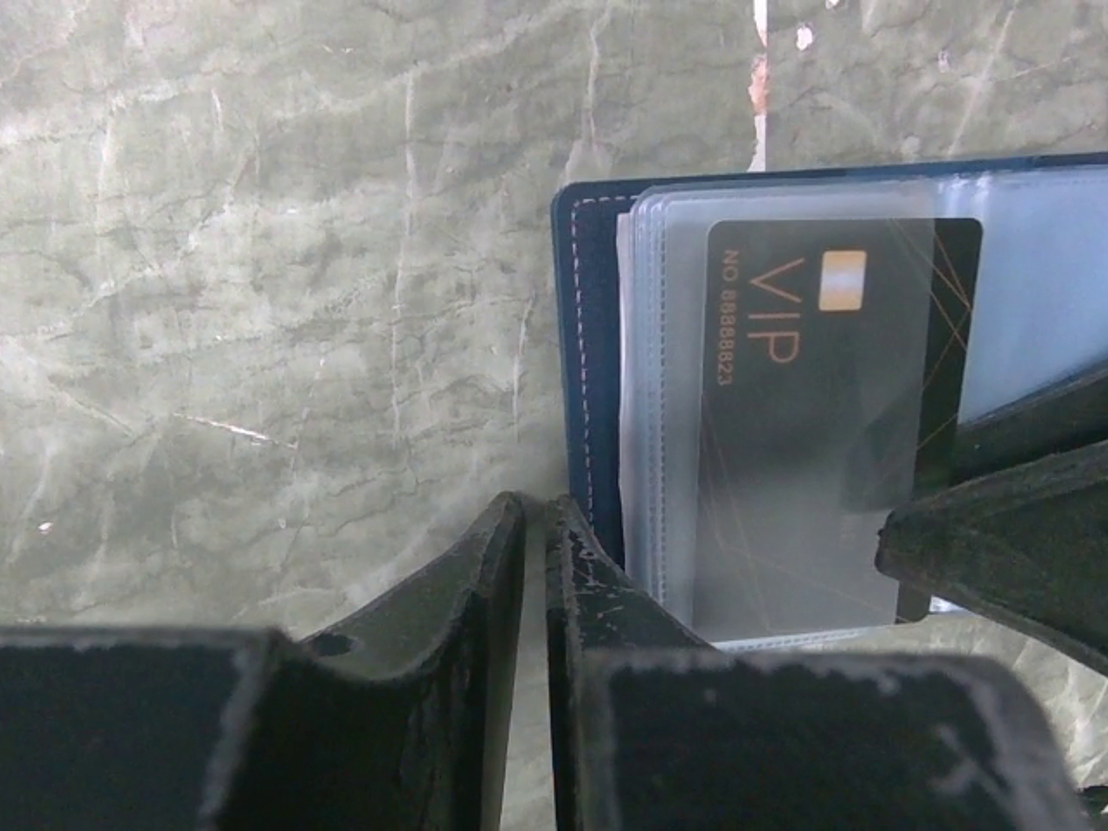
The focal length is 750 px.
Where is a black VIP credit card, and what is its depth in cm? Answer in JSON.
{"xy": [838, 312], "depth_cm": 14.2}
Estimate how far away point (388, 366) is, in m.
0.141
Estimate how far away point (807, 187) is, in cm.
13.8
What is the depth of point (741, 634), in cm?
15.6
